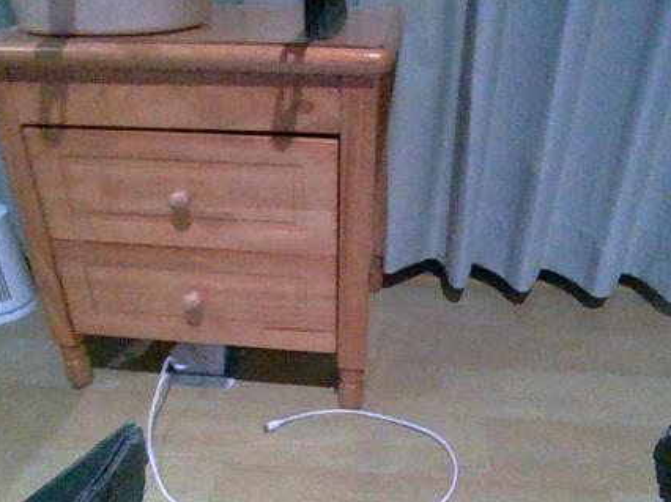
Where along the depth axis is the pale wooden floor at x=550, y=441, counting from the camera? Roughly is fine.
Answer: 88 cm.
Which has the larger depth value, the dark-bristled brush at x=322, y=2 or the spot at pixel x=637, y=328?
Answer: The spot at pixel x=637, y=328.
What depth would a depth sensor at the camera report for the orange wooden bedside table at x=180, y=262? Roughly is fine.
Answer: 81 cm.
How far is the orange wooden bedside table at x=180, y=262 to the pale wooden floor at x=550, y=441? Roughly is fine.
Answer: 58 cm.
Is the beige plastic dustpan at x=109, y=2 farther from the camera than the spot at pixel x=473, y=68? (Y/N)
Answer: N.
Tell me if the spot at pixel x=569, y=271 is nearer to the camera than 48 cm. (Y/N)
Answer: N.
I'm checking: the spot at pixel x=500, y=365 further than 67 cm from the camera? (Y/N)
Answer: Y.
